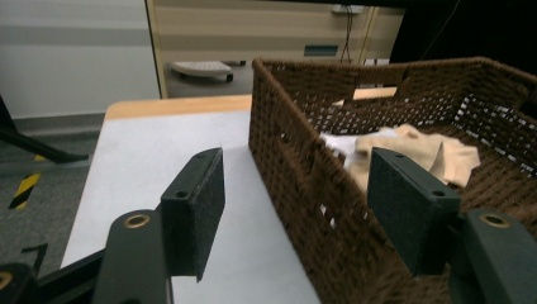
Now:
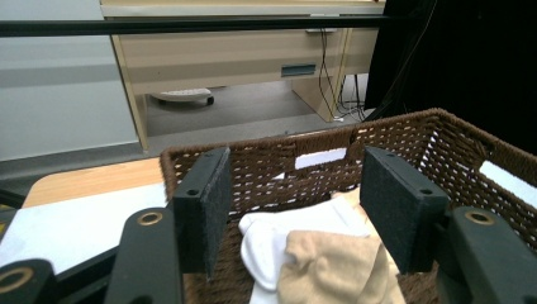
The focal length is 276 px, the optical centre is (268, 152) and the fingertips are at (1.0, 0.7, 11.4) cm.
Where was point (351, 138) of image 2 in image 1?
[404, 75]
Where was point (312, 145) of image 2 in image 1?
[371, 75]
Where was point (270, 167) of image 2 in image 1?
[333, 92]
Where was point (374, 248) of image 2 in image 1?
[436, 145]
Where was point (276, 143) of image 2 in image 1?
[343, 68]
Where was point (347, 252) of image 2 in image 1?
[412, 148]
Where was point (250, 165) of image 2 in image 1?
[318, 86]
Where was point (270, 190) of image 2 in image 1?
[330, 114]
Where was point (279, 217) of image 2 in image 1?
[339, 138]
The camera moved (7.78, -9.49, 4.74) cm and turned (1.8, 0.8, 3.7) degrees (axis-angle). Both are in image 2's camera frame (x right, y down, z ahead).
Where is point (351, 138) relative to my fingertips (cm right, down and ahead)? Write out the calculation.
In image 1: (404, 75)
Lens distortion: small
Without the rotation = (404, 75) rotated by (-1.8, -0.8, -3.7) degrees = (393, 76)
Disparity in y = 76 - 138 = -62 px
Pixels from centre = 76 - 152 = -76 px
Depth = (focal length * move down - pixels from centre * move ahead) / disparity = (276 * (-9.49) - (-76) * 4.74) / (-62) = (-2619.24 - (-360.24)) / (-62) = -2259 / (-62) = 36.4 cm
Right of the camera = (x - centre x) * depth / focal length = (351 - 268) * 36.4 / 276 = 10.9 cm
Down from the camera = (y - centre y) * depth / focal length = (138 - 152) * 36.4 / 276 = -1.8 cm
From the fingertips = (right, down, depth) - fingertips = (10.9, -1.8, 36.4) - (1.0, 0.7, 11.4) = (9.9, -2.5, 25.0) cm
Would the fingertips close on that exact spot? no
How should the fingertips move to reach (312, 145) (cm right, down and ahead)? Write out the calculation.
In image 1: (371, 75)
Lens distortion: small
Without the rotation = (371, 75) rotated by (-1.8, -0.8, -3.7) degrees = (361, 78)
Disparity in y = 78 - 145 = -67 px
Pixels from centre = 78 - 152 = -74 px
Depth = (focal length * move down - pixels from centre * move ahead) / disparity = (276 * (-9.49) - (-74) * 4.74) / (-67) = (-2619.24 - (-350.76)) / (-67) = -2268.48 / (-67) = 33.9 cm
Right of the camera = (x - centre x) * depth / focal length = (312 - 268) * 33.9 / 276 = 5.4 cm
Down from the camera = (y - centre y) * depth / focal length = (145 - 152) * 33.9 / 276 = -0.9 cm
From the fingertips = (right, down, depth) - fingertips = (5.4, -0.9, 33.9) - (1.0, 0.7, 11.4) = (4.4, -1.6, 22.5) cm
Would the fingertips close on that exact spot? no
